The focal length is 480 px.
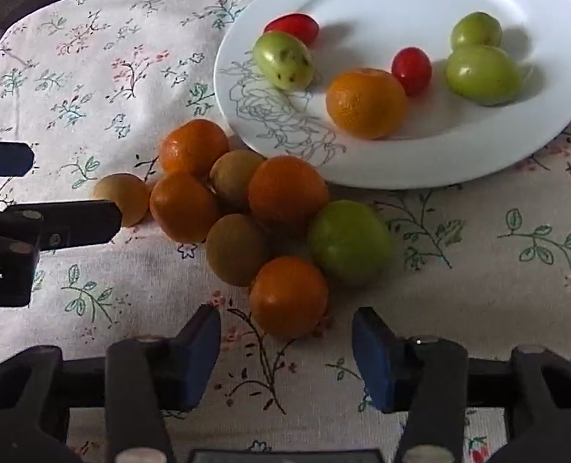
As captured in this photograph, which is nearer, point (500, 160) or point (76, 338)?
point (500, 160)

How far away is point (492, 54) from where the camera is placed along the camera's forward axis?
19.3cm

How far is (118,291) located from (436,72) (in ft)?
0.614

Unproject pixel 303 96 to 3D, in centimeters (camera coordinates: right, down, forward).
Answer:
(0.9, -6.9, 24.4)

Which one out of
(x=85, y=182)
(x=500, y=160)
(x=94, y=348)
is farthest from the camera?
(x=85, y=182)

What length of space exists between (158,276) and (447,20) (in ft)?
0.679

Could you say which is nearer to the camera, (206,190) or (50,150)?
(206,190)

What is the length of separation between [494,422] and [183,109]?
0.227 m

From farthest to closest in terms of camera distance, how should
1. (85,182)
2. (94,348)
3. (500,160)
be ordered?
(85,182) → (94,348) → (500,160)

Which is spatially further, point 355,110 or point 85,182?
point 85,182

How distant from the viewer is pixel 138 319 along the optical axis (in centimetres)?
20.6

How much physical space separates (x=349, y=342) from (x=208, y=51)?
0.679 ft

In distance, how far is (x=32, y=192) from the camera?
0.910ft

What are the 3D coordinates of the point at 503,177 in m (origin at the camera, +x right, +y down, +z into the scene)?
(0.092, -0.022, 0.190)

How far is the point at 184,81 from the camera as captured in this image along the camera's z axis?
28.4 cm

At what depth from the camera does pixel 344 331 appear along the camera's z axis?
0.586 ft

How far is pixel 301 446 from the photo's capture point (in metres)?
0.160

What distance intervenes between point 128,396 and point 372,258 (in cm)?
11.3

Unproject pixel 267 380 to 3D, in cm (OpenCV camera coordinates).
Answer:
(-0.7, 5.6, 17.7)

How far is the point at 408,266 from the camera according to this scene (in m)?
0.186

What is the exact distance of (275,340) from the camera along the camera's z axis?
0.183 m

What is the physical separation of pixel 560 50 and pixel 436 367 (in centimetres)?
20.0

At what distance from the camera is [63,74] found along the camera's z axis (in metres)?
0.343
